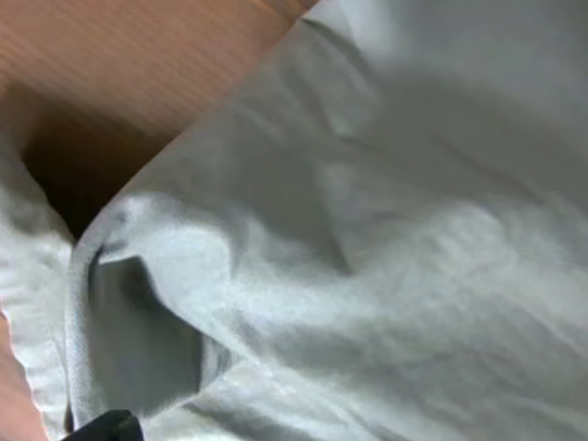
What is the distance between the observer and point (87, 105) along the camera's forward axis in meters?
0.261

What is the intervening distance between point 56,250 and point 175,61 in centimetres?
8.9

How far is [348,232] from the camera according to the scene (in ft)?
0.778

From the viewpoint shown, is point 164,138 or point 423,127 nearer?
point 423,127

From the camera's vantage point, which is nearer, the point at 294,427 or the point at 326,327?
the point at 326,327

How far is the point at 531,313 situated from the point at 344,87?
0.122m

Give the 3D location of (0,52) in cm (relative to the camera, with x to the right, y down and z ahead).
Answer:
(-12.0, -6.9, 26.4)

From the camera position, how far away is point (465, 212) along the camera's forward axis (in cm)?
23.4

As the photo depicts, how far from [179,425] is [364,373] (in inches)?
3.63

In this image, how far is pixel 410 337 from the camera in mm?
248

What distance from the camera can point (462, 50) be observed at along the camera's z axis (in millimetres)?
229

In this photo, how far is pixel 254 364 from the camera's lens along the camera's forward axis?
269 millimetres

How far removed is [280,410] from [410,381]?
2.42 inches

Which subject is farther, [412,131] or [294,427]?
[294,427]

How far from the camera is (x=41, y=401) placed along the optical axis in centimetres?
28.5

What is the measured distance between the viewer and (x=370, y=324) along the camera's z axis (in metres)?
0.245

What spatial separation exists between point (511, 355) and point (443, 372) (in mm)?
30

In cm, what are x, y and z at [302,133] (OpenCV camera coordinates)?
(0.4, -3.4, 23.8)

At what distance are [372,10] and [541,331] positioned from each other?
14.9 centimetres

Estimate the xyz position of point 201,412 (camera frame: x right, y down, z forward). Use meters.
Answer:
(-0.041, 0.087, 0.278)

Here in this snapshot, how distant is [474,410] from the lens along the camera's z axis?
25.3cm
